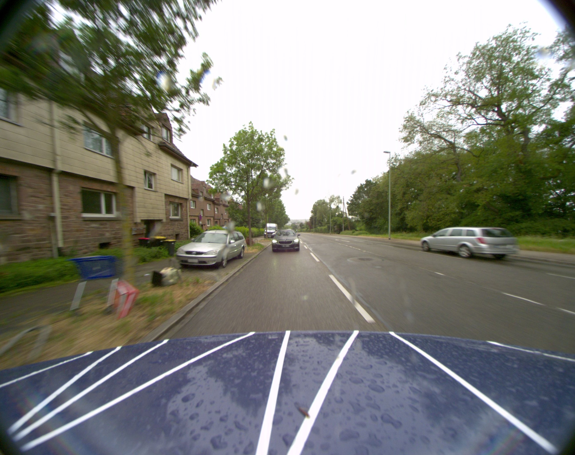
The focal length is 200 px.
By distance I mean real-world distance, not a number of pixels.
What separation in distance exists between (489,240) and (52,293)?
584 inches

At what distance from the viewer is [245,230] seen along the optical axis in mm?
26429

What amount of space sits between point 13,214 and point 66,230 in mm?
1409

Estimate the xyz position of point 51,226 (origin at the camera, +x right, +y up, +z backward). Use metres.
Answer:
(-8.18, 0.10, -6.95)

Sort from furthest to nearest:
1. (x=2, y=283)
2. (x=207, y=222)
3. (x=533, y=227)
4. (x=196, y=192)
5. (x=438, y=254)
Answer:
(x=207, y=222)
(x=196, y=192)
(x=533, y=227)
(x=438, y=254)
(x=2, y=283)

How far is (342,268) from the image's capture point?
8104mm

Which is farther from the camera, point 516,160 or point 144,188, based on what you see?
point 516,160

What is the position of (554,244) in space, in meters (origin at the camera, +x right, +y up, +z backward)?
(16.68, -0.91, -12.65)

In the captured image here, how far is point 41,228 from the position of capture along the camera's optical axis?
670 centimetres

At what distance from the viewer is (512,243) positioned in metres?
7.86

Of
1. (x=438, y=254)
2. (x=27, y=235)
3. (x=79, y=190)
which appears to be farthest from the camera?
(x=438, y=254)

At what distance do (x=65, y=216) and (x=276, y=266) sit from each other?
813 centimetres

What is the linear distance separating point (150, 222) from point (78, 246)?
4.61 m

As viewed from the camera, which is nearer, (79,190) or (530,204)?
(79,190)

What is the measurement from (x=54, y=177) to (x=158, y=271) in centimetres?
465

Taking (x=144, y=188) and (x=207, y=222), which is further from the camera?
(x=207, y=222)

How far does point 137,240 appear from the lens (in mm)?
10951

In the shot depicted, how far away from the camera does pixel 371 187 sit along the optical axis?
170ft

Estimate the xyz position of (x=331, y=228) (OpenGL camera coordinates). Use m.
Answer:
(12.19, 0.35, -57.77)

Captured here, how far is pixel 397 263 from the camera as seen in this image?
9021mm

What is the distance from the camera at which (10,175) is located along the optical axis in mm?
5987

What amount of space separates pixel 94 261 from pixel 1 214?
258 cm

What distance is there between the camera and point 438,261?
9.50 meters
